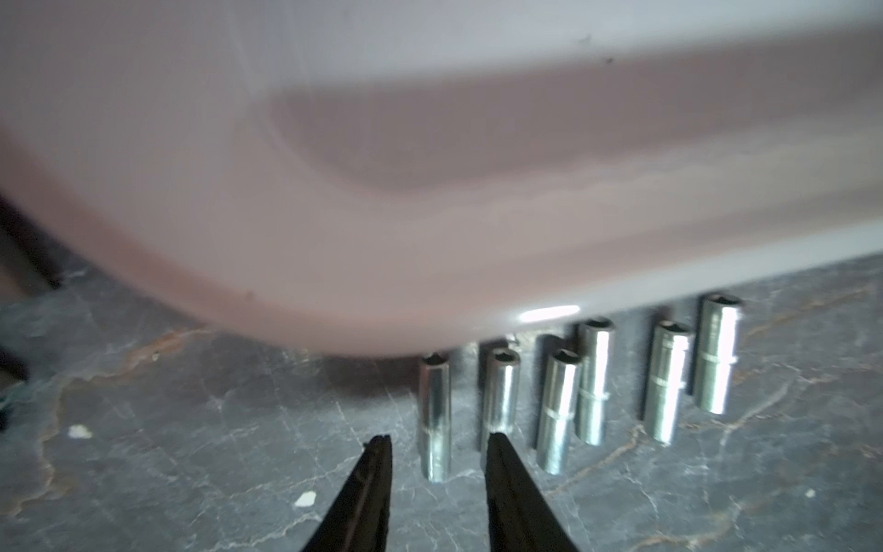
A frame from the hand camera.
### gap between jaw tips and the long socket located at [562, 369]?
~5.2 centimetres.

